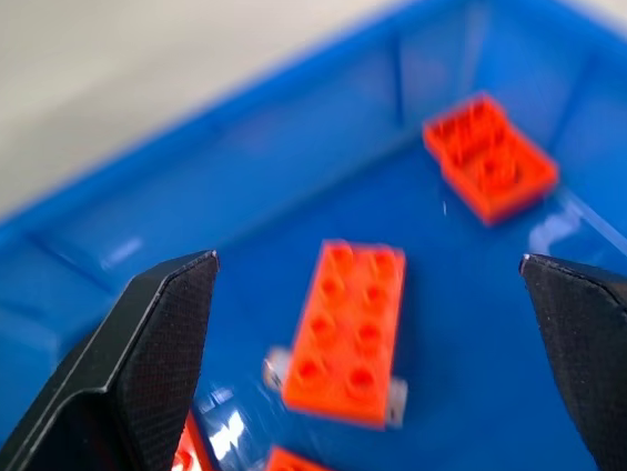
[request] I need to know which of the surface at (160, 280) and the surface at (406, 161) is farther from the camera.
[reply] The surface at (406, 161).
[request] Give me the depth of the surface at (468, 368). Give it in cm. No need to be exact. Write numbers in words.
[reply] Fifteen centimetres.
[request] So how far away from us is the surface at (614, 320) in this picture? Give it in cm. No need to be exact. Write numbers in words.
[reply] Seven centimetres.
